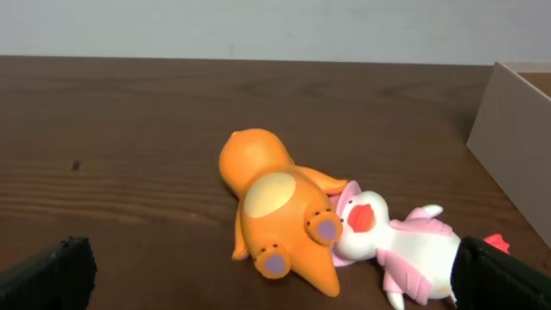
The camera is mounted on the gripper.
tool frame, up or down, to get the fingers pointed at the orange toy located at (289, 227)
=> down
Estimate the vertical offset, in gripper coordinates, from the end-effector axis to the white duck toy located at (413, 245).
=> down 0.115 metres
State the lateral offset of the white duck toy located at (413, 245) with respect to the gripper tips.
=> right 0.099 metres
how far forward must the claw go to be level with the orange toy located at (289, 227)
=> 0.119 metres
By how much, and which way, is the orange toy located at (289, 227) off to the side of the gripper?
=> right 0.014 metres
